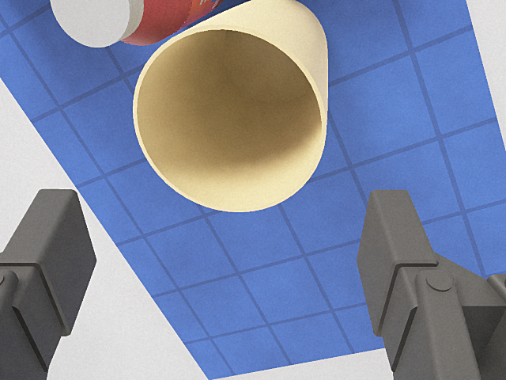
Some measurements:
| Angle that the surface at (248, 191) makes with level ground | 89° |
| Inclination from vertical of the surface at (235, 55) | 90° |
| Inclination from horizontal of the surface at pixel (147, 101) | 89° |
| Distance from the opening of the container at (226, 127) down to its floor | 12.5 cm |
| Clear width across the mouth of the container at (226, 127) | 7.2 cm |
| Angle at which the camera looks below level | 59° |
